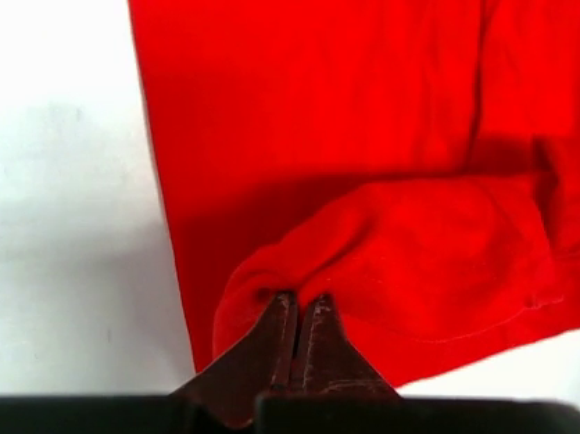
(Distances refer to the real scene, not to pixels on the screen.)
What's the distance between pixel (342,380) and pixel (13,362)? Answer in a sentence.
The actual distance between pixel (342,380) and pixel (13,362) is close to 0.172 m.
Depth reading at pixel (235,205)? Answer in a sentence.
Looking through the camera, pixel (235,205) is about 0.227 m away.
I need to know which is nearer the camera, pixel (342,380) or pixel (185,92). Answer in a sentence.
Between pixel (342,380) and pixel (185,92), the lens is nearest to pixel (342,380).
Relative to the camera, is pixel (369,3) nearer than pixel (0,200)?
no
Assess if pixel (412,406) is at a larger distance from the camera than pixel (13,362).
no
